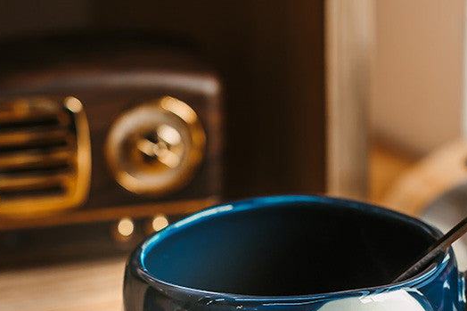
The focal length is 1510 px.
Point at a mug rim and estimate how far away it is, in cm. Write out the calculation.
Pixel: (290, 298)
Edges: (130, 256), (451, 248)
Size in the image = sqrt((451 - 130)^2 + (256 - 248)^2) = 321 px
Physical size: about 8.7 cm
Depth = focal length * physical size / size in the image = 1510 * 8.7 / 321 = 40.9 cm
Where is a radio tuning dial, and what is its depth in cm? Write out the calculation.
Pixel: (155, 146)
Edges: (115, 177), (196, 115)
Size in the image = sqrt((196 - 115)^2 + (177 - 115)^2) = 102 px
Physical size: about 3.7 cm
Depth = focal length * physical size / size in the image = 1510 * 3.7 / 102 = 54.8 cm
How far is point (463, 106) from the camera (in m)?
0.736
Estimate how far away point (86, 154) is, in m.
0.537
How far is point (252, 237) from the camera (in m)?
0.446
